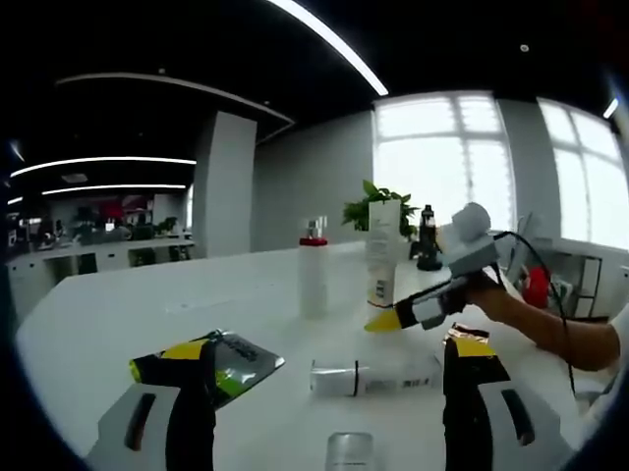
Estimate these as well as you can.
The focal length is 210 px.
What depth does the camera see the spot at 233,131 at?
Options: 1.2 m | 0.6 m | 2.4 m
2.4 m
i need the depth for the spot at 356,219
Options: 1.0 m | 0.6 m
1.0 m
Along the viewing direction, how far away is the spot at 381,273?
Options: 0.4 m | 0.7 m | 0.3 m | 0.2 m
0.3 m
